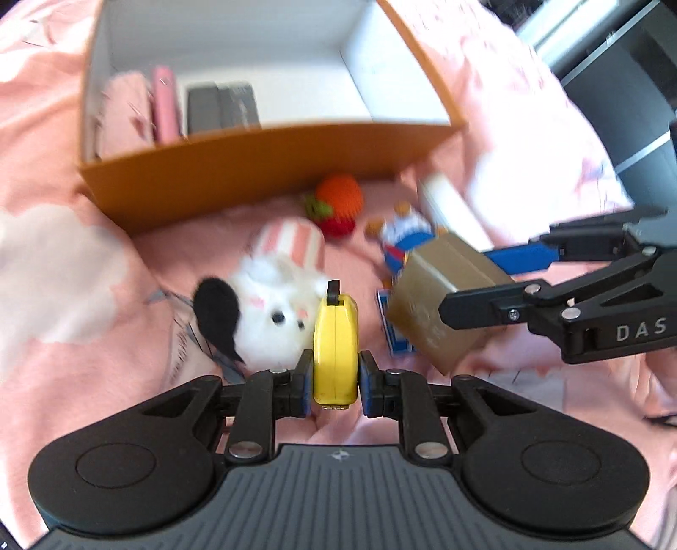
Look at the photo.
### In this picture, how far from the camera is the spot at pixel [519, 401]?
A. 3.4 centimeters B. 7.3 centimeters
B

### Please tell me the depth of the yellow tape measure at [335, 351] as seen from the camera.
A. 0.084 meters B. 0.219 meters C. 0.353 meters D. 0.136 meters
D

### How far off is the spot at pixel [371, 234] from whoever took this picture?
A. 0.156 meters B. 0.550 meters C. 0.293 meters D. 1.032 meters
C

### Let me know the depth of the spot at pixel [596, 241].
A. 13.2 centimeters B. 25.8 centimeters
A

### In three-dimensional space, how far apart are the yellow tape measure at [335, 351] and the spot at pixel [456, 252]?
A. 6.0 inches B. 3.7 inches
B

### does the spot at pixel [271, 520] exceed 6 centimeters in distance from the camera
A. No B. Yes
A

